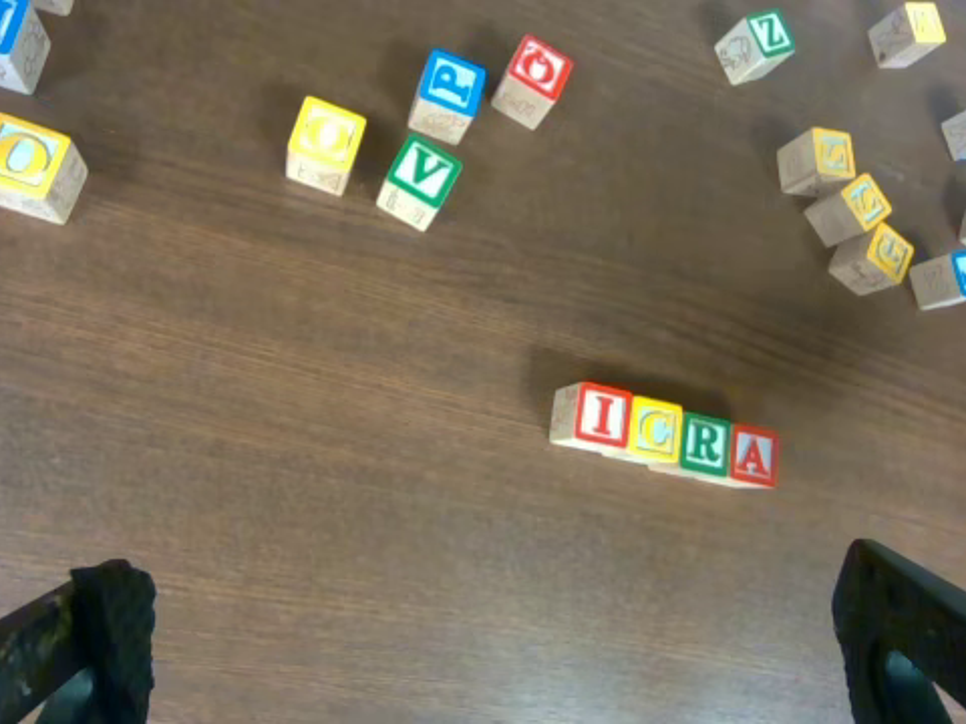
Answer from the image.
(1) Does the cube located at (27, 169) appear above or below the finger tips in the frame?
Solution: above
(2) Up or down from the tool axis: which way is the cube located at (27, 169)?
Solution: up
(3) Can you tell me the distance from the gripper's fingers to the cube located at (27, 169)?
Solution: 275 millimeters
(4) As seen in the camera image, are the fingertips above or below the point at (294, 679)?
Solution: above
